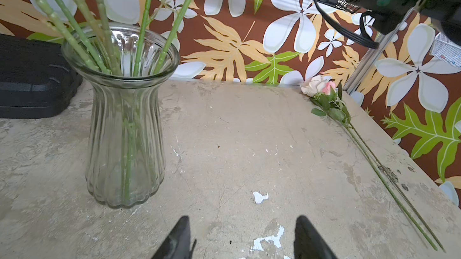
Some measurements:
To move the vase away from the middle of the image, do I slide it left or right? left
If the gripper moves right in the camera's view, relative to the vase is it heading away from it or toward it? away from it
